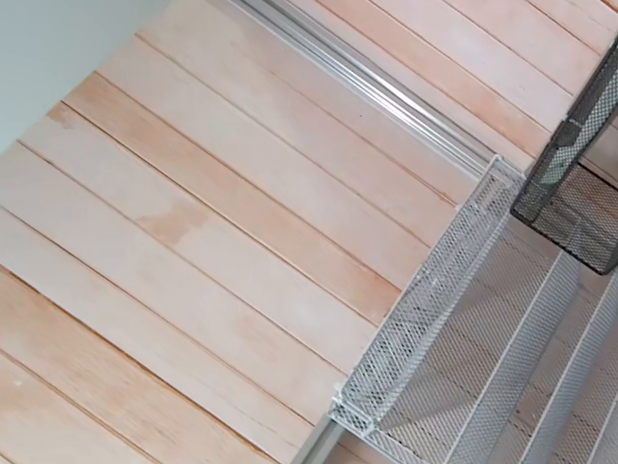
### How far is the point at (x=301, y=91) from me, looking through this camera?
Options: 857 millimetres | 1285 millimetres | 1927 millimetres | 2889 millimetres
857 millimetres

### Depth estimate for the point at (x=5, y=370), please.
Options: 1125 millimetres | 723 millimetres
723 millimetres

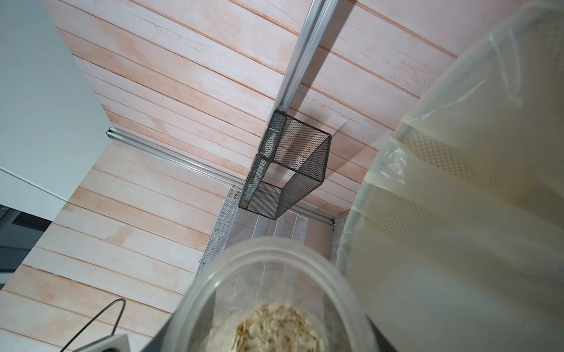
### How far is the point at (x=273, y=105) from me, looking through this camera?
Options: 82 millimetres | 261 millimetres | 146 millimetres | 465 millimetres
465 millimetres

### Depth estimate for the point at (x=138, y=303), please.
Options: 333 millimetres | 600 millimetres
600 millimetres

